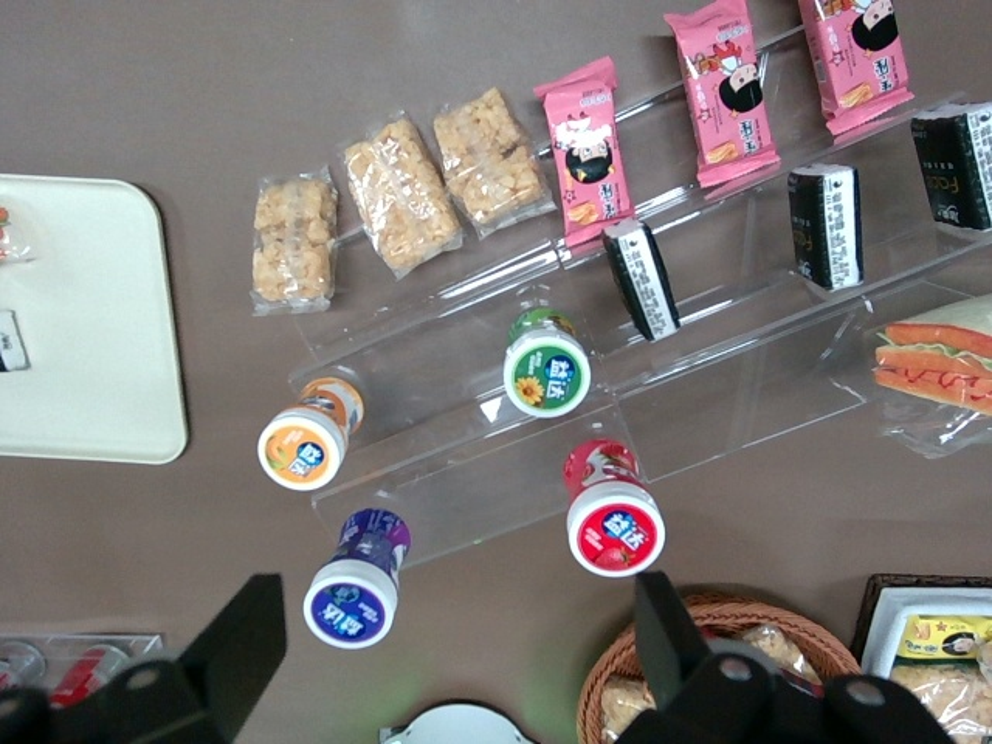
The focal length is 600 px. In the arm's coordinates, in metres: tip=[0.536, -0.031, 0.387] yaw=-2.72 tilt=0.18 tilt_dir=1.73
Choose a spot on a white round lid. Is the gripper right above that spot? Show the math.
White round lid: at (301, 448)
Where the gripper would land: (510, 322)
Offset right in the picture ~ -0.136 m
Offset up in the picture ~ -0.066 m
Picture right, in the arm's axes = (cos(yaw), sin(yaw)) = (cos(-2.72), sin(-2.72)) = (-0.912, -0.409)
Picture up, in the arm's axes = (-sin(yaw), cos(yaw)) = (0.409, -0.912)
Move = offset right * picture right + offset up * picture up = -0.136 * (-0.912, -0.409) + (-0.066) * (0.409, -0.912) = (0.097, 0.116) m
Goal = tip + move = (0.536, -0.031) + (0.097, 0.116) = (0.633, 0.085) m
Length of the move = sqrt(0.097**2 + 0.116**2) = 0.151 m
Lined up (within 0.02 m)? 0.151 >= 0.02, so no
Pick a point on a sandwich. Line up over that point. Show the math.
Sandwich: at (935, 355)
Where the gripper would land: (510, 322)
Offset right in the picture ~ 0.252 m
Offset up in the picture ~ -0.001 m
Picture right, in the arm's axes = (cos(yaw), sin(yaw)) = (cos(-2.72), sin(-2.72)) = (-0.912, -0.409)
Picture up, in the arm's axes = (-sin(yaw), cos(yaw)) = (0.409, -0.912)
Move = offset right * picture right + offset up * picture up = 0.252 * (-0.912, -0.409) + (-0.001) * (0.409, -0.912) = (-0.230, -0.102) m
Goal = tip + move = (0.536, -0.031) + (-0.230, -0.102) = (0.306, -0.133) m
Length of the move = sqrt((-0.230)**2 + (-0.102)**2) = 0.252 m
Lined up before the move (within 0.02 m)? 0.252 >= 0.02, so no
